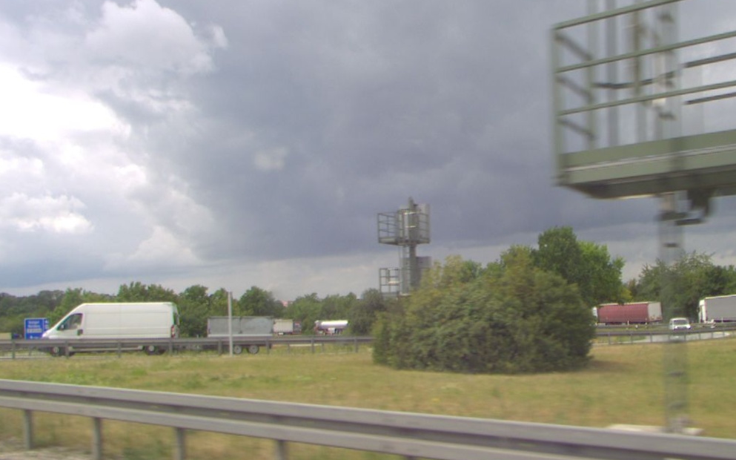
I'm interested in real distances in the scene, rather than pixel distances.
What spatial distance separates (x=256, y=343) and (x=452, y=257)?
614 inches

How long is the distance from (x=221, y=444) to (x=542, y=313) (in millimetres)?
15088

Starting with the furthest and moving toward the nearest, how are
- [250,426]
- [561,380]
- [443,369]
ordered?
[443,369]
[561,380]
[250,426]

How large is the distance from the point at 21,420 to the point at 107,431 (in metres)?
1.74

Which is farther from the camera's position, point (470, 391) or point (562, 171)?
point (470, 391)

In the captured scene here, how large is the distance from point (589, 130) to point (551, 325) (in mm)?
15980

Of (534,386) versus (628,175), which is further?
(534,386)

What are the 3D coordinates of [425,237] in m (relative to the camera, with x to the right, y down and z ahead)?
(2.64, 0.31, 32.50)

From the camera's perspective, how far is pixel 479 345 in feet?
66.8

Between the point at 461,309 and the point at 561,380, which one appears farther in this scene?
the point at 461,309

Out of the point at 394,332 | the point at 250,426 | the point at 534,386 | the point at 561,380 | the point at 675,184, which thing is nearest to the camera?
the point at 675,184

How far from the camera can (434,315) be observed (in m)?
22.1

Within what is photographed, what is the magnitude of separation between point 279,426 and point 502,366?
14.8 m

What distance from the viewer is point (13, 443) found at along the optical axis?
8892 mm

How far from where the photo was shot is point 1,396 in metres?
8.78

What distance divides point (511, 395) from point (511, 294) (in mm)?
9169

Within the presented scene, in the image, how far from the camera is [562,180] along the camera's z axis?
5.72 m

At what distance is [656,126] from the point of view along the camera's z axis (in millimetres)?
6010

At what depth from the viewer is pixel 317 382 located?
1665 cm

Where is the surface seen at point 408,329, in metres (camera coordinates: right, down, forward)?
(1.31, 3.06, 23.04)

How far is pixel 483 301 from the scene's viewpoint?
69.2ft

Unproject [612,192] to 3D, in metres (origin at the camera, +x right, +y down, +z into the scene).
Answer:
(2.14, -0.32, 6.20)

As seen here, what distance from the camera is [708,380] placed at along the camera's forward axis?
18211 mm
